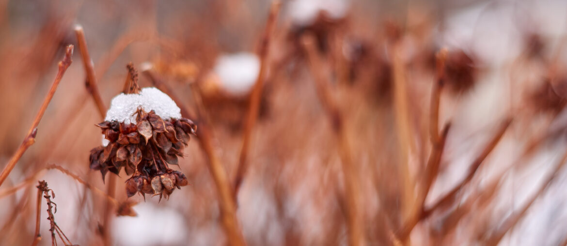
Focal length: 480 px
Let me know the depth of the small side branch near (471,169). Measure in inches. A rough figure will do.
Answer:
The depth is 11in.
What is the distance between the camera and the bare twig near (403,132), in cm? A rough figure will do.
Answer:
Approximately 36cm.
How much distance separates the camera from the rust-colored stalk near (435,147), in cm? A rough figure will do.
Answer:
Roughly 28cm from the viewpoint.
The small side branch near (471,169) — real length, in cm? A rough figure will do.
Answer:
About 7cm, I think.
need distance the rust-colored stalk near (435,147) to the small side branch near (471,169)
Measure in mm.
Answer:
24mm or so.
